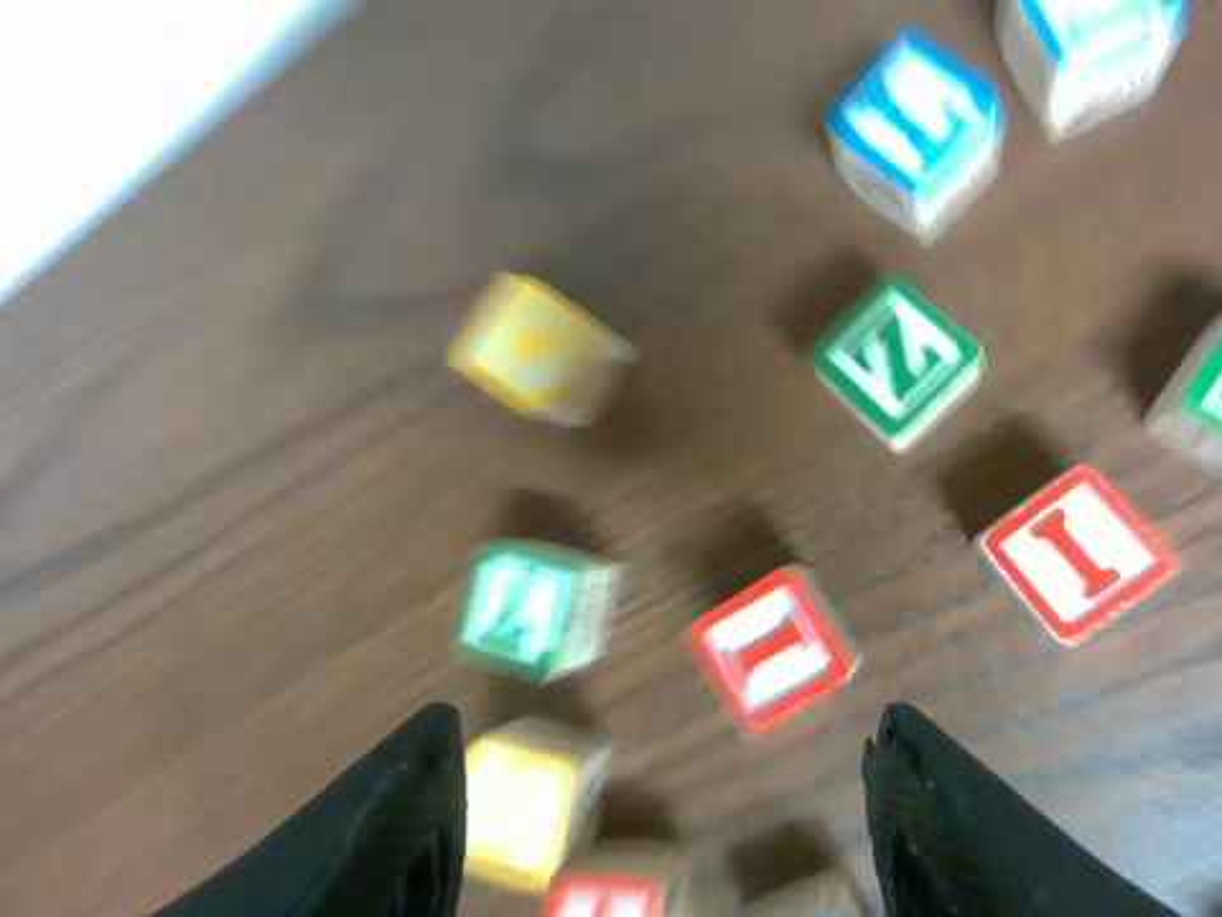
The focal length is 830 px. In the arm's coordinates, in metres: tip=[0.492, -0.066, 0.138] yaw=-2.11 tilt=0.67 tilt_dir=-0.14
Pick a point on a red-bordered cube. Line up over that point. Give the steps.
Red-bordered cube: at (772, 650)
Going straight down, the gripper lands at: (785, 668)
Offset right in the image: about -0.003 m
Offset up in the image: about 0.004 m
Image right, in the arm's axes = (cos(yaw), sin(yaw)) = (cos(-2.11), sin(-2.11)) = (-0.513, -0.858)
Image up, in the arm's axes = (-sin(yaw), cos(yaw)) = (0.858, -0.513)
Move = offset right * image right + offset up * image up = -0.003 * (-0.513, -0.858) + 0.004 * (0.858, -0.513) = (0.005, 0.001) m
New position = tip + move = (0.492, -0.066) + (0.005, 0.001) = (0.497, -0.065) m
Length of the move = sqrt(0.005^2 + 0.001^2) = 0.005 m
Already lined up (within 0.02 m)? 0.005 < 0.02, so yes
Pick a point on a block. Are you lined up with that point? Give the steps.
Block: at (1073, 548)
Going straight down, the gripper lands at: (785, 668)
Offset right in the image: about 0.064 m
Offset up in the image: about 0.028 m
Image right, in the arm's axes = (cos(yaw), sin(yaw)) = (cos(-2.11), sin(-2.11)) = (-0.513, -0.858)
Image up, in the arm's axes = (-sin(yaw), cos(yaw)) = (0.858, -0.513)
Move = offset right * image right + offset up * image up = 0.064 * (-0.513, -0.858) + 0.028 * (0.858, -0.513) = (-0.009, -0.069) m
New position = tip + move = (0.492, -0.066) + (-0.009, -0.069) = (0.483, -0.135) m
Length of the move = sqrt((-0.009)^2 + (-0.069)^2) = 0.070 m
Lined up (within 0.02 m)? 0.070 >= 0.02, so no
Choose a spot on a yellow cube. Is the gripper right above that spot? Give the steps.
Yellow cube: at (535, 352)
Going straight down, the gripper lands at: (785, 668)
Offset right in the image: about -0.067 m
Offset up in the image: about 0.081 m
Image right, in the arm's axes = (cos(yaw), sin(yaw)) = (cos(-2.11), sin(-2.11)) = (-0.513, -0.858)
Image up, in the arm's axes = (-sin(yaw), cos(yaw)) = (0.858, -0.513)
Move = offset right * image right + offset up * image up = -0.067 * (-0.513, -0.858) + 0.081 * (0.858, -0.513) = (0.104, 0.016) m
New position = tip + move = (0.492, -0.066) + (0.104, 0.016) = (0.596, -0.050) m
Length of the move = sqrt(0.104^2 + 0.016^2) = 0.105 m
Lined up (within 0.02 m)? 0.105 >= 0.02, so no
